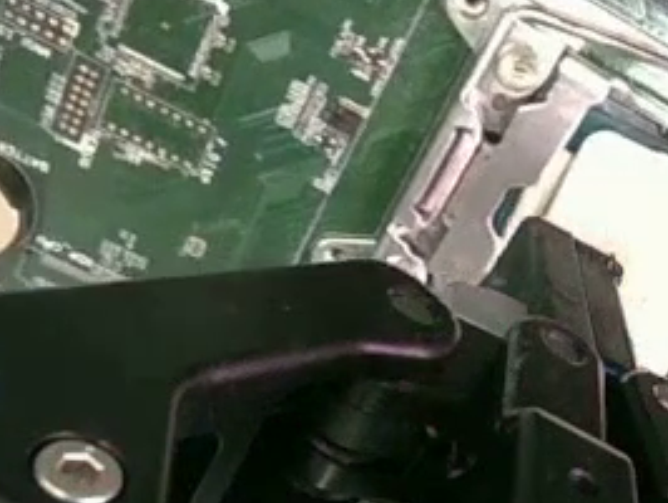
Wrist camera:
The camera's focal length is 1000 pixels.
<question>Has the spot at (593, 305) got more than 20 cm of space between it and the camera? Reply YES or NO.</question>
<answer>NO</answer>
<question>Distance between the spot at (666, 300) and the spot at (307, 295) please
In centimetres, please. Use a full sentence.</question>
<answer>Measured in 3D, the distance from the spot at (666, 300) to the spot at (307, 295) is 10.3 cm.</answer>
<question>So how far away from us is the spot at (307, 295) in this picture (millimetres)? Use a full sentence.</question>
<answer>The spot at (307, 295) sits 108 mm from the camera.</answer>
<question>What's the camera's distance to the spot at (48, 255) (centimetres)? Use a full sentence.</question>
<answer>The spot at (48, 255) sits 21.2 cm from the camera.</answer>
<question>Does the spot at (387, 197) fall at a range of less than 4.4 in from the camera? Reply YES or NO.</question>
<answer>NO</answer>
